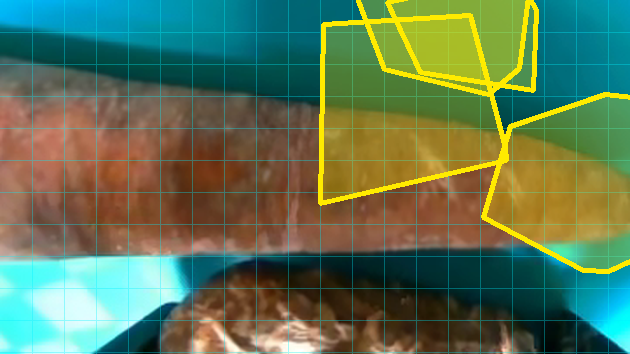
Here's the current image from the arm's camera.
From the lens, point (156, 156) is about 6.3 cm away.
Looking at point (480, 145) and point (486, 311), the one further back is point (486, 311).
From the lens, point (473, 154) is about 6.4 cm away.
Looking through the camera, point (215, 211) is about 6.4 cm away.
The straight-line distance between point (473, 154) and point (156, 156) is 3.5 cm.
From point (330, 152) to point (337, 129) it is 0.3 cm.
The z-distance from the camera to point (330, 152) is 6.3 cm.
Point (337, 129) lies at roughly 6.5 cm from the camera.
